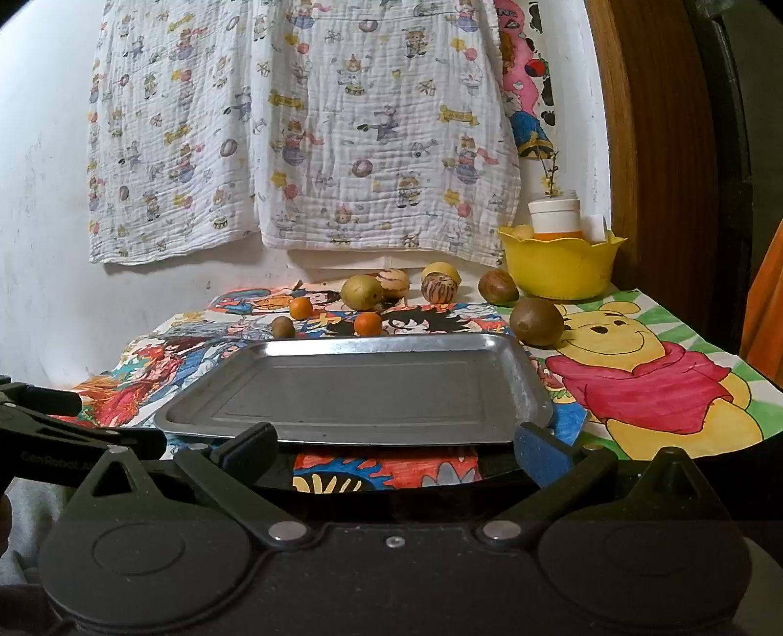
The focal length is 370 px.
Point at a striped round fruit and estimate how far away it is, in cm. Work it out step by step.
Pixel: (439, 288)
Edges: (421, 284), (455, 294)
Size in the image = √((455 − 421)² + (294 − 284)²) = 35 px
Actual size ≈ 5.2 cm
Distance from the camera = focal length × actual size ÷ size in the image = 370 × 5.2 ÷ 35 = 55.0 cm
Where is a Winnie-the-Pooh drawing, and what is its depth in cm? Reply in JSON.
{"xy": [656, 394], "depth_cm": 26.3}
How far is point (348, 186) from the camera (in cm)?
60.6
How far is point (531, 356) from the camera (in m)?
0.350
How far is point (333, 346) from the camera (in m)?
0.404
